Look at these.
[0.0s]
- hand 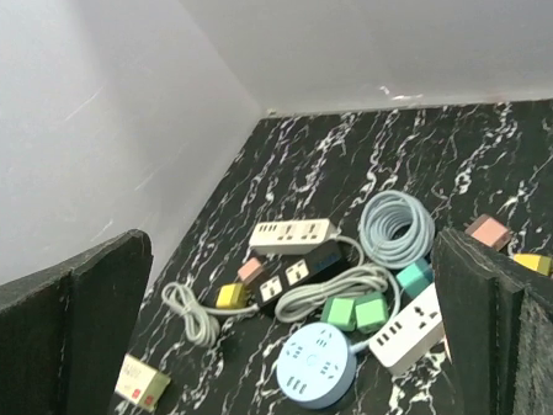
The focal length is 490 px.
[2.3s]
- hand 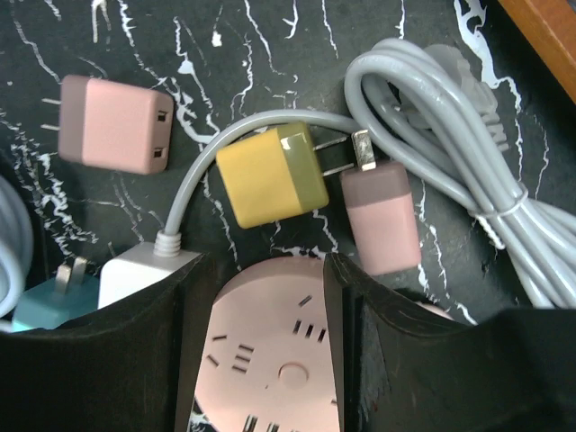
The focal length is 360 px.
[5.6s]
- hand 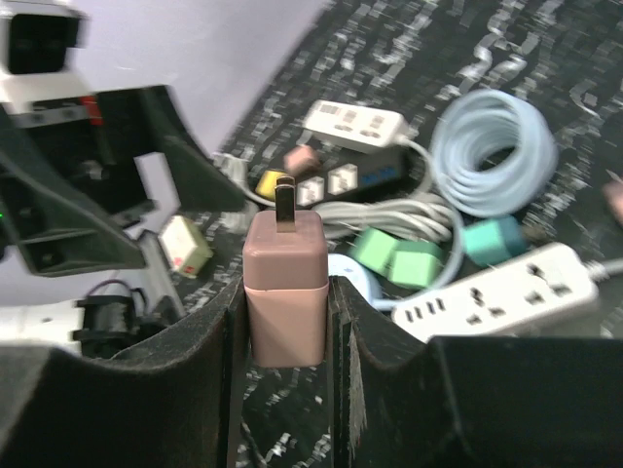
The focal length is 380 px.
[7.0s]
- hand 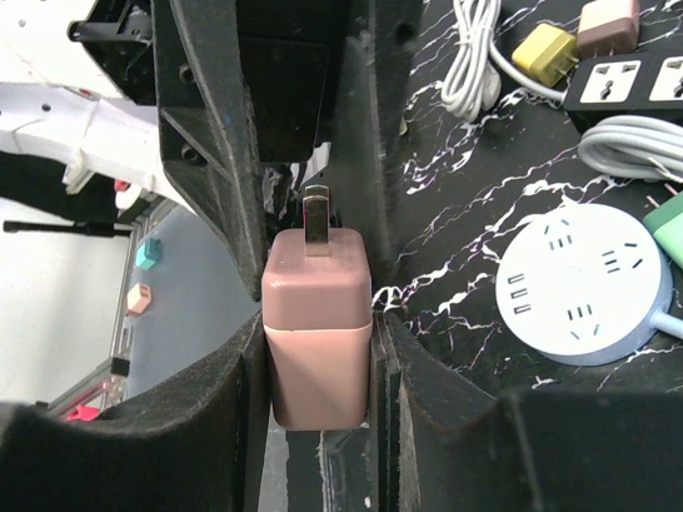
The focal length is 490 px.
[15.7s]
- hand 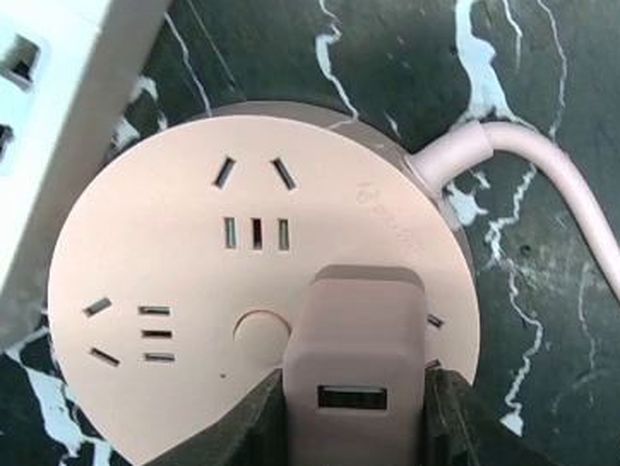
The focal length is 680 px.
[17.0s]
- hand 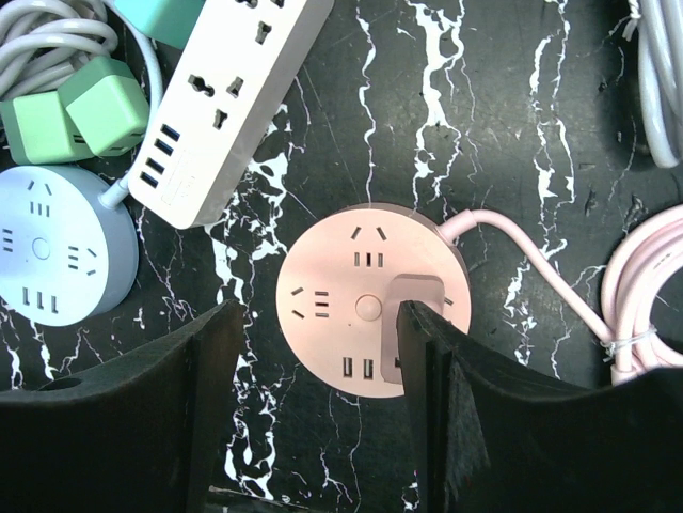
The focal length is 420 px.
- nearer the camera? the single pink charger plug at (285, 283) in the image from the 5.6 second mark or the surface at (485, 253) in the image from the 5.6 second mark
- The single pink charger plug at (285, 283) in the image from the 5.6 second mark.
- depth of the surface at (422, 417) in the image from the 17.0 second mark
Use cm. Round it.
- About 11 centimeters.
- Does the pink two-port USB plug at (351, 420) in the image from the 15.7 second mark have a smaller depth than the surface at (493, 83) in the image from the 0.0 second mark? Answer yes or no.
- Yes.
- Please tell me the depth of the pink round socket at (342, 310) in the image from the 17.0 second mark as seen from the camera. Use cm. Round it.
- About 23 centimeters.
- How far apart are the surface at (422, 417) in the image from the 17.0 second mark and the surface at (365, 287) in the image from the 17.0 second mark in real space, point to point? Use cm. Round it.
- About 12 centimeters.
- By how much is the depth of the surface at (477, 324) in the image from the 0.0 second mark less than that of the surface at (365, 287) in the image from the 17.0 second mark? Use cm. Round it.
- 12 centimeters.
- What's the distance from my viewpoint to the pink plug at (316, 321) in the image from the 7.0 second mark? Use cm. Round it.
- About 12 centimeters.
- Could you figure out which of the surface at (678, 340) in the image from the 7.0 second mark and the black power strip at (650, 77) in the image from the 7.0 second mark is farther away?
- The black power strip at (650, 77) in the image from the 7.0 second mark.
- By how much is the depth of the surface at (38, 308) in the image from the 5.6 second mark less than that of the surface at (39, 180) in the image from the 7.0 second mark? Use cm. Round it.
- 88 centimeters.
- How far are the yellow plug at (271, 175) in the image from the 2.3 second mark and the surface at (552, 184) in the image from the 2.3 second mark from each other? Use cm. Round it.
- About 14 centimeters.
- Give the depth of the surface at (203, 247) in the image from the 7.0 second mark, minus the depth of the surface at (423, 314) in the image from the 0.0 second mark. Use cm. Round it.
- 19 centimeters.
